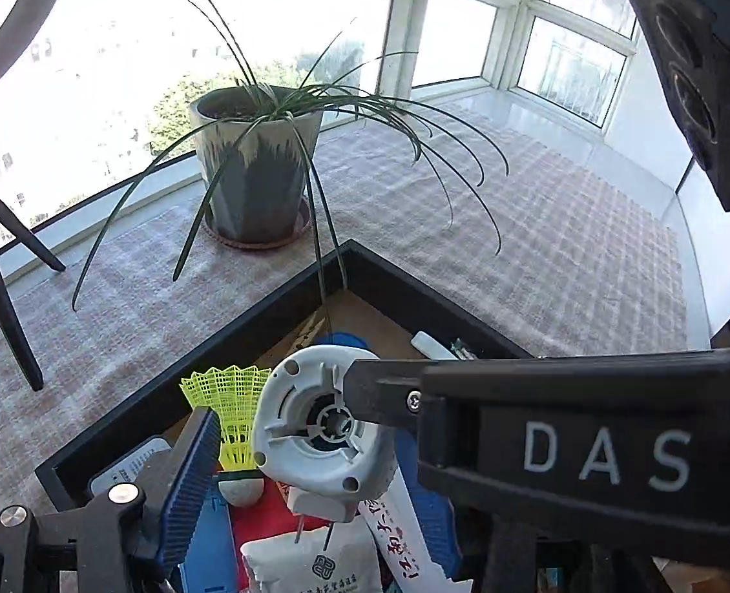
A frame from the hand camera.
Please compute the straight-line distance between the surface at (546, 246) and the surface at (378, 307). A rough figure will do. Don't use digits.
thirty-two centimetres
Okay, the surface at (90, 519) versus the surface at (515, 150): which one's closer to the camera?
the surface at (90, 519)
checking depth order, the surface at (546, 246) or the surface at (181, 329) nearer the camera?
the surface at (181, 329)
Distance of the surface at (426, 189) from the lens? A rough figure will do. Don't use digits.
fifty-nine centimetres
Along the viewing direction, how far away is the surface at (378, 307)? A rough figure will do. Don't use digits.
thirty-nine centimetres
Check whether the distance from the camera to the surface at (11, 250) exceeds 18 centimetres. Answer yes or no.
yes
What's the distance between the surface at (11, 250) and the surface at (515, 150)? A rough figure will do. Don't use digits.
ninety-four centimetres
